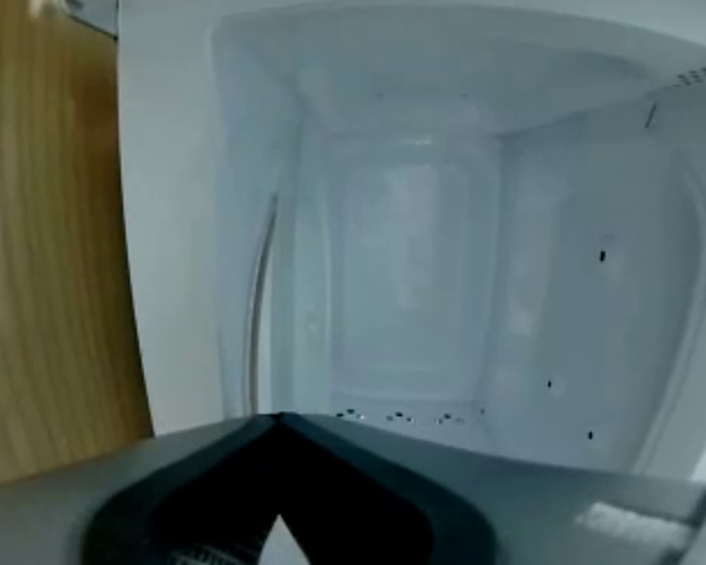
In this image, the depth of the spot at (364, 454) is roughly 8.6 centimeters.
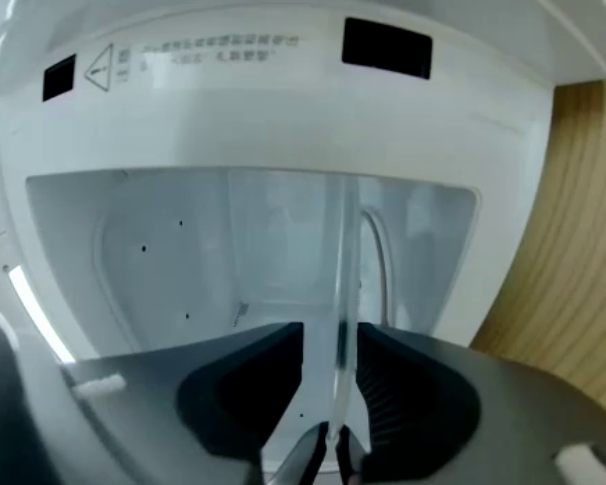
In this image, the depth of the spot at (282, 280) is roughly 34.2 centimeters.
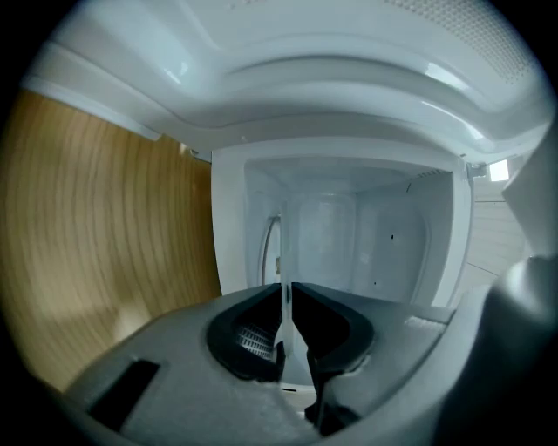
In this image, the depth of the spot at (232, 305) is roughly 6.4 centimeters.
